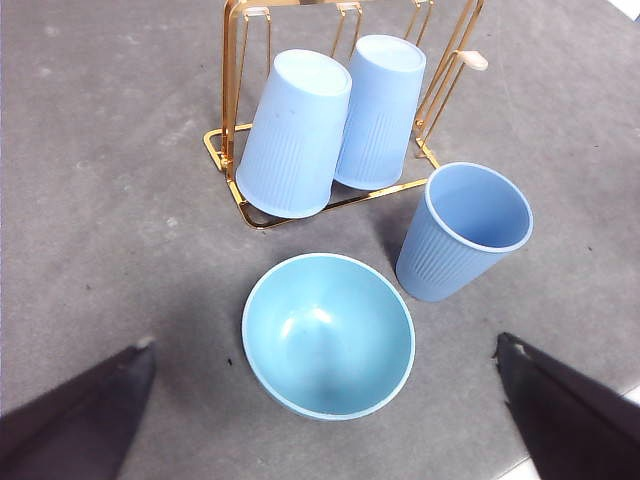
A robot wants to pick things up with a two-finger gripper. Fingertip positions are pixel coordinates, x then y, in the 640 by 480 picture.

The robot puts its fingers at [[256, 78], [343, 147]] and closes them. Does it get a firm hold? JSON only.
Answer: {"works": true}

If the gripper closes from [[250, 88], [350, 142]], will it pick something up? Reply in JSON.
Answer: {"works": true}

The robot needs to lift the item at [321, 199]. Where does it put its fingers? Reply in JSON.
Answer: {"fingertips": [[254, 82], [350, 142]]}

